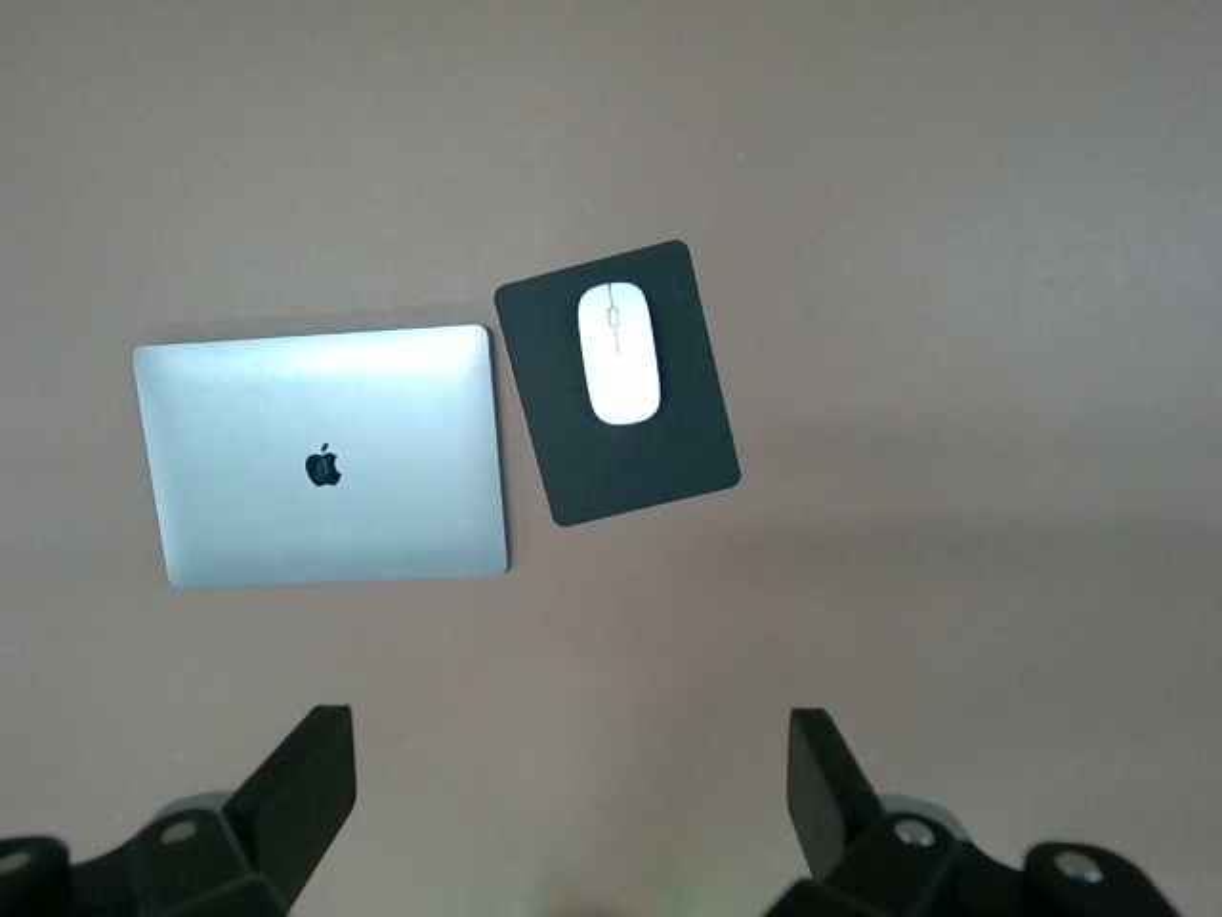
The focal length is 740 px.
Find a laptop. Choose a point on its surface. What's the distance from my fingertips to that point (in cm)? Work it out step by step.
Where the fingertips would meet: at (570, 746), depth ≈ 16.4 cm
Laptop: at (316, 457), depth ≈ 62.6 cm
Forward = object depth - fingertip depth = 62.6 - 16.4 = 46.2 cm
Right of the fingertips ≈ -24.5 cm
Down from the fingertips ≈ -7.0 cm
Total distance = sqrt(forward^2 + right^2 + down^2) = sqrt(46.2^2 + (-24.5)^2 + (-7.0)^2) = 52.8 cm
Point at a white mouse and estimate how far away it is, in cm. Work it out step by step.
Pixel: (613, 310)
Edges: (608, 283), (629, 423)
Apparent span = sqrt((629 - 608)^2 + (423 - 283)^2) = 142 px
Real span ≈ 11.3 cm
Distance = focal length * real span / apparent span = 740 * 11.3 / 142 = 58.9 cm
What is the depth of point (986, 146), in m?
0.58
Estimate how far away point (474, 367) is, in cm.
61.0
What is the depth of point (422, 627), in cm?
65.5
